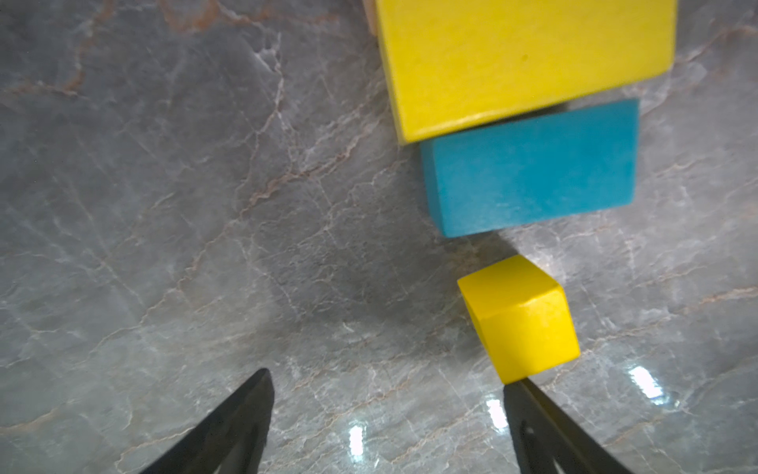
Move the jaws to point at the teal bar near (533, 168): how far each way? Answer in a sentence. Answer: Move the gripper 3.5 centimetres right and 7.3 centimetres up.
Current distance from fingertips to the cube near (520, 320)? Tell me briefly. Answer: Close to 5.1 centimetres.
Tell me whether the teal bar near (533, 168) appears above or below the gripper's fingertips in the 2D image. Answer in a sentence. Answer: In the 2D image, the teal bar near (533, 168) is above the gripper's fingertips.
